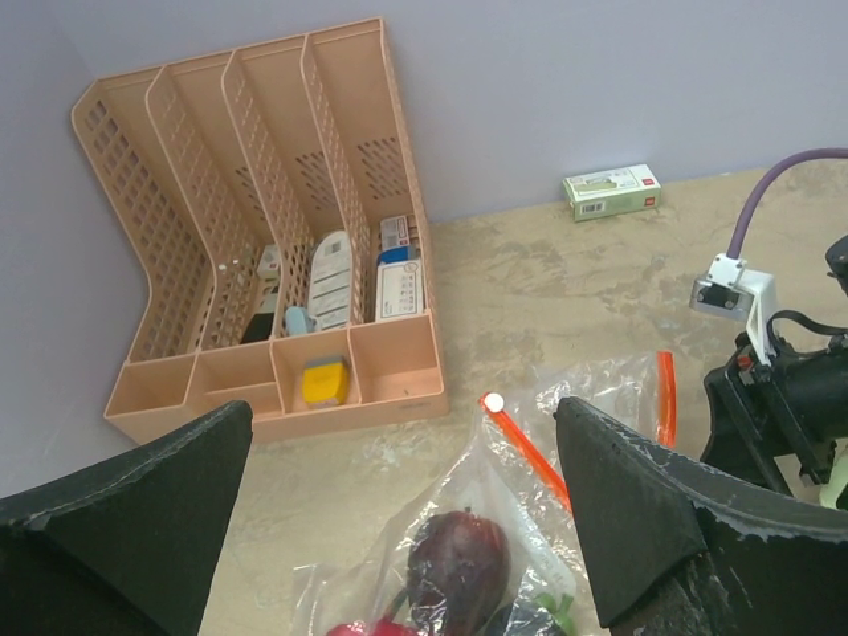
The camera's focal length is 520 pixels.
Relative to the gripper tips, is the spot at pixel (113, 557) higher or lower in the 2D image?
In the 2D image, the spot at pixel (113, 557) appears lower than the gripper tips.
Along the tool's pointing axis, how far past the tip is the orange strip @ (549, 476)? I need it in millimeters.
98 mm from the fingertips.
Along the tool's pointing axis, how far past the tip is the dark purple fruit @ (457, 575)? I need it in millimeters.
28 mm from the fingertips.
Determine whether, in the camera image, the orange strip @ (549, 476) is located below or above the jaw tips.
In the camera image, the orange strip @ (549, 476) is below the jaw tips.
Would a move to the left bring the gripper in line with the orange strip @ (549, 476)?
Nope
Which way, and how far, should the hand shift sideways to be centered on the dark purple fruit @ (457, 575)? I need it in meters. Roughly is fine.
About 0.03 m right, I think.
